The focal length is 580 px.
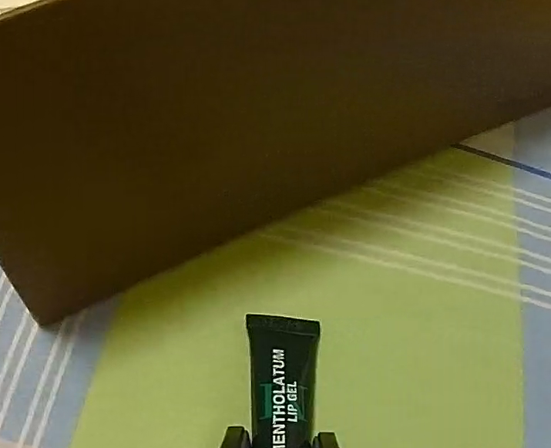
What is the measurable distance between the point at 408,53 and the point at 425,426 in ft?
0.381

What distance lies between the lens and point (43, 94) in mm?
108

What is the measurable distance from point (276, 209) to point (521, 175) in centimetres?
11.7

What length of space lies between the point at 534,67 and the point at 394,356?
0.453 ft

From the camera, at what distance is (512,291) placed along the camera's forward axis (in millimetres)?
204

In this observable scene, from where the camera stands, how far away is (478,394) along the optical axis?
0.177m

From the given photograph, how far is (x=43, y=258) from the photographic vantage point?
0.149 meters

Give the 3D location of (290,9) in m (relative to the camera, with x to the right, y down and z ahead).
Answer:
(0.003, -0.050, 0.127)

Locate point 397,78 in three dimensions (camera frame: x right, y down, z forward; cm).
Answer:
(3.8, -4.7, 17.6)

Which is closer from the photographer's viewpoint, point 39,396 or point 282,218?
point 39,396

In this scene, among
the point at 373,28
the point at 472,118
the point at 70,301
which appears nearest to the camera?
the point at 373,28

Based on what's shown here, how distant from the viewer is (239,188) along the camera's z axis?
179 mm

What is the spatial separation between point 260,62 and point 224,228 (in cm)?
7.3

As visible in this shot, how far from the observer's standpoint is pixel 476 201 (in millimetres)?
229

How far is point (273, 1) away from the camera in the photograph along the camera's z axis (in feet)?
0.401

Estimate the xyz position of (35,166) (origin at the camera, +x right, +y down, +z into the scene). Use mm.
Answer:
(-54, -14, 122)

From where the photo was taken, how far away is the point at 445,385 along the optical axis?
0.178m

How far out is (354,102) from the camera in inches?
6.86

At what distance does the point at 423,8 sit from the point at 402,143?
73 mm

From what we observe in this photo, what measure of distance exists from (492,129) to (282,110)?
138mm

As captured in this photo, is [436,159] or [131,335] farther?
[436,159]

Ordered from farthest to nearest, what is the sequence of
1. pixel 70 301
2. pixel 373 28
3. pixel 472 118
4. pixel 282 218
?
pixel 472 118 → pixel 282 218 → pixel 70 301 → pixel 373 28
